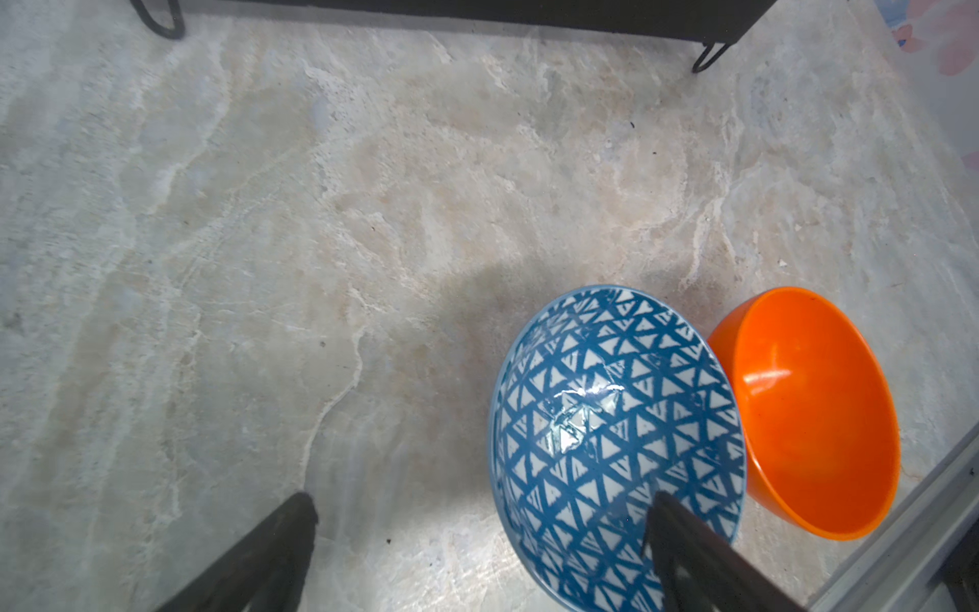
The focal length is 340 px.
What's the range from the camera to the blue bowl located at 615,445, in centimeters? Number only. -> 17.6
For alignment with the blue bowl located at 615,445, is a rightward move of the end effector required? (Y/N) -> Y
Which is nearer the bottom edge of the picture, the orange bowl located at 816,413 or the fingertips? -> the fingertips
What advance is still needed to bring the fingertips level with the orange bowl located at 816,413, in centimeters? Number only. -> 9.2
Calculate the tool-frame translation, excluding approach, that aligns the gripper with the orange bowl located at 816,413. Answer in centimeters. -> 20.0 to the right and 5.3 down
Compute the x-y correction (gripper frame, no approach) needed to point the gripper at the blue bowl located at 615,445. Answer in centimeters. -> 7.0 to the right and 4.8 down
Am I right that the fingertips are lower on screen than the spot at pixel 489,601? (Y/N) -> N
